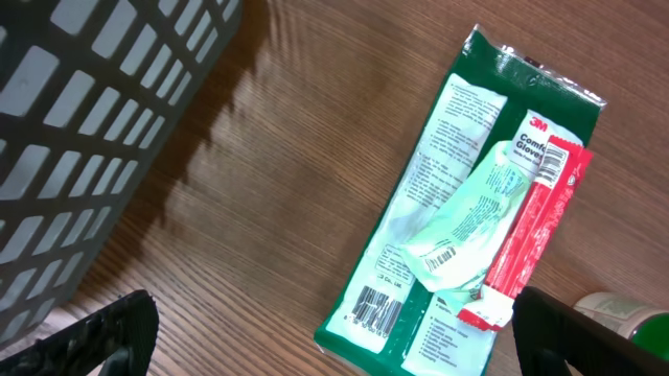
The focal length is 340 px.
### In image coordinates, must the printed barcode seen at (373, 305) move up or down to reach the packet seen at (459, 209)?
Options: down | up
up

### Along the image's horizontal axis, which side of the printed barcode seen at (373, 305) do the jaws fall on?
Options: right | left
left

### Along the horizontal axis, is the packet seen at (459, 209) left of the end effector?
Options: No | Yes
No

### moving the gripper 0.25m forward: do the fingertips end up past the printed barcode seen at (373, 305)?
Options: No | Yes
Yes

